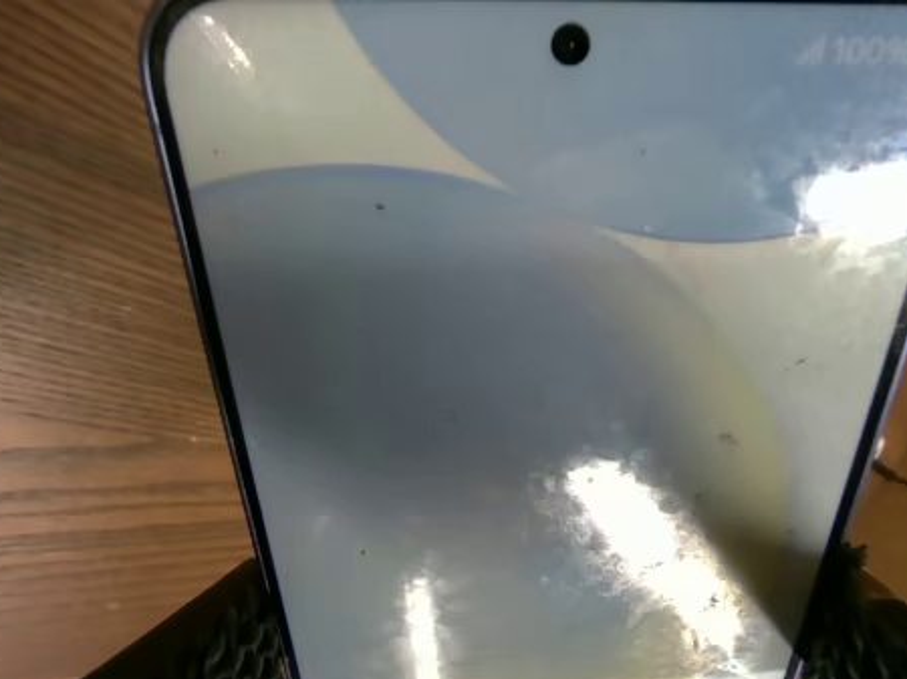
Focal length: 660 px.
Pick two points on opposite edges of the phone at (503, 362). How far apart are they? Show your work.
Physical size ≈ 7.4 cm
Endpoints: (212, 362), (899, 362)
Size in pixels = 899 − 212 = 687 px
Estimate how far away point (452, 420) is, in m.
0.074
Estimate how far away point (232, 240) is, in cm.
6.5
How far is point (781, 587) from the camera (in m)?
0.084
